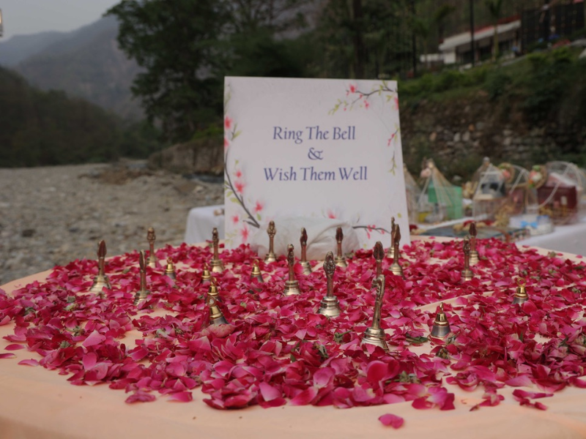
How wide does the white sign card at 313,156 measure?
(1) 0.2 meters
(2) 0.4 meters
(3) 0.1 meters
(4) 0.8 meters
=> (2)
Any idea how far the small brass bell at 375,327 is from the white sign card at 313,156?
(1) 0.2 meters
(2) 0.3 meters
(3) 0.1 meters
(4) 0.6 meters
=> (4)
what is distance of the white sign card at 313,156 to the camera
(1) 2.7 meters
(2) 1.6 meters
(3) 0.9 meters
=> (2)
how long is the thing, the small brass bell at 375,327
Answer in m.
=> 0.1 meters
